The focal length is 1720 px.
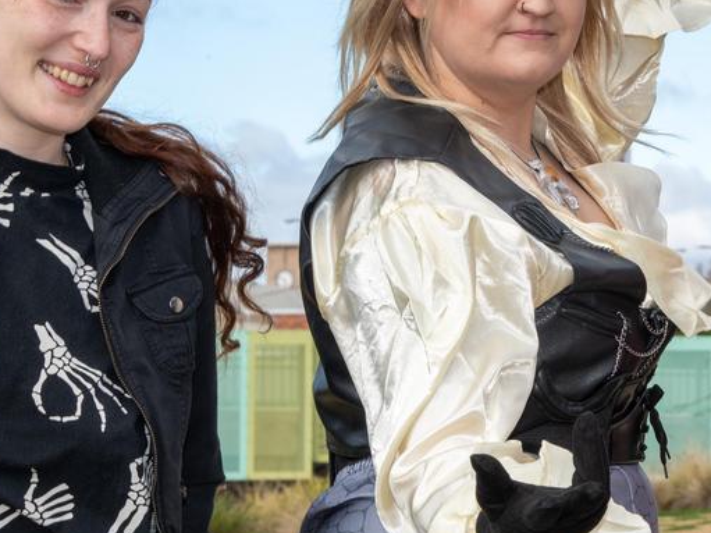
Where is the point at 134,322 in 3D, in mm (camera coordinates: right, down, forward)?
(-340, 86, 2733)

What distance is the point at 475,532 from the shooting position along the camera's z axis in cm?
227

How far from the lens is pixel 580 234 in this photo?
262 centimetres

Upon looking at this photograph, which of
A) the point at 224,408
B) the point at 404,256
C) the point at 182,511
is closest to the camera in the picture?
the point at 404,256

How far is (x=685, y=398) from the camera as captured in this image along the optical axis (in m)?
19.6

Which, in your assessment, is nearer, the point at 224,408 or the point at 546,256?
the point at 546,256

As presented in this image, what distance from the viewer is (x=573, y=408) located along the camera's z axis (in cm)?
255

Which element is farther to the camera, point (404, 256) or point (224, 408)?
point (224, 408)

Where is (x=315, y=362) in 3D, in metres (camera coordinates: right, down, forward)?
(-0.40, 0.96, 17.44)

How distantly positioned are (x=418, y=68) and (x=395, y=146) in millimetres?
303

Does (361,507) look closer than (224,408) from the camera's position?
Yes

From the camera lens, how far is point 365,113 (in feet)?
8.82

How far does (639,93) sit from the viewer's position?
3390 mm

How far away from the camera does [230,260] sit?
10.3ft

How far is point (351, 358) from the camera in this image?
252 cm

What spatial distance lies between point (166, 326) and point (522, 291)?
63cm

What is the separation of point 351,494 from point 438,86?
0.69 meters

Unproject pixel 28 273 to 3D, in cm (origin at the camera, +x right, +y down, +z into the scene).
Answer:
(-49, 1, 268)

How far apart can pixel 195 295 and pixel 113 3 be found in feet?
1.59

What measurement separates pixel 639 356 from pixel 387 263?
0.46 metres

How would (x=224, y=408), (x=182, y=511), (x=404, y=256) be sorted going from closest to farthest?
1. (x=404, y=256)
2. (x=182, y=511)
3. (x=224, y=408)

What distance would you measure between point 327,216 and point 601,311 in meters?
0.44

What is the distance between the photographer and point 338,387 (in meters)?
2.63
